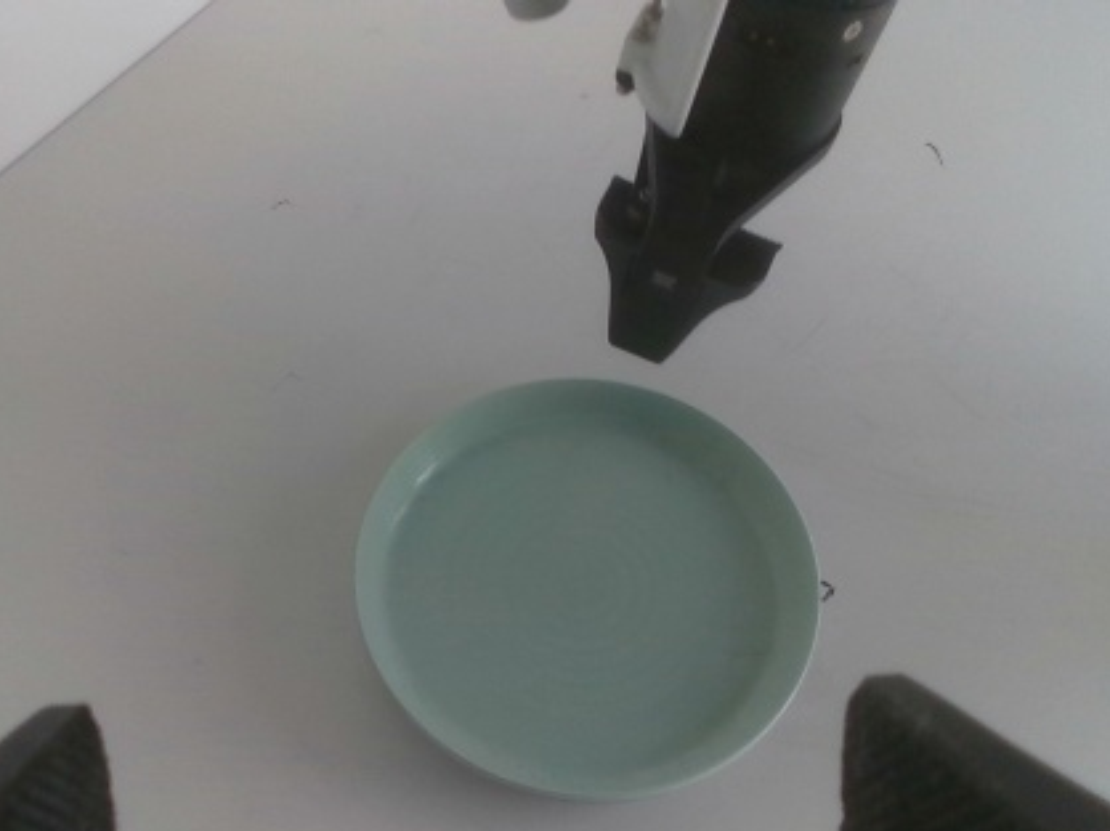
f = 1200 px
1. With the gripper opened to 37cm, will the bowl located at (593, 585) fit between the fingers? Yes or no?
yes
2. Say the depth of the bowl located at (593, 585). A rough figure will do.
The camera is 20in from the bowl located at (593, 585).
